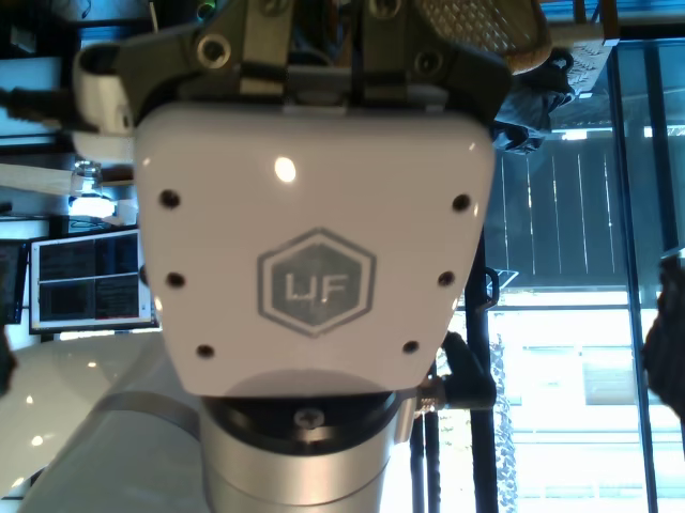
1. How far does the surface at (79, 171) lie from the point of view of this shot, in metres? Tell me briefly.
The range from the camera to the surface at (79, 171) is 1.845 metres.
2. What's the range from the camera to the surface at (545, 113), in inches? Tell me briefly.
The surface at (545, 113) has a depth from the camera of 84.3 inches.
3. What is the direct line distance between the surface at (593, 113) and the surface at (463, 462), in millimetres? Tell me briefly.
Straight-line distance, the surface at (593, 113) to the surface at (463, 462): 1471 millimetres.
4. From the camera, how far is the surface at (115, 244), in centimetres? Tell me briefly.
The z-distance from the camera to the surface at (115, 244) is 206.7 centimetres.
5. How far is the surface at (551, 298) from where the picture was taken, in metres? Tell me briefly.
Relative to the camera, the surface at (551, 298) sits at a depth of 2.603 metres.
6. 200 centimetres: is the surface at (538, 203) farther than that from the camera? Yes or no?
Yes.
